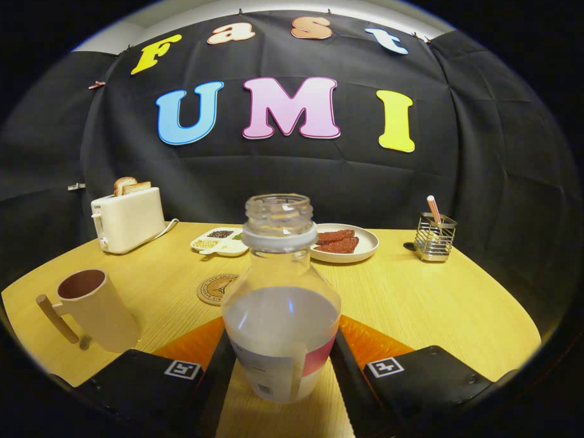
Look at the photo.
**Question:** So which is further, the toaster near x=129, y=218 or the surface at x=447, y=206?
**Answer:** The surface at x=447, y=206

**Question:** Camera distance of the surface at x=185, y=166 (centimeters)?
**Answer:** Around 71.4 centimeters

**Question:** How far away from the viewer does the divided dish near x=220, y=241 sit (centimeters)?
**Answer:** Around 46.4 centimeters

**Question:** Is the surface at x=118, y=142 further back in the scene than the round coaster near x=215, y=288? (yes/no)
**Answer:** Yes

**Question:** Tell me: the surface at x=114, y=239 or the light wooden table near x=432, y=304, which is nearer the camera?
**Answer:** The light wooden table near x=432, y=304

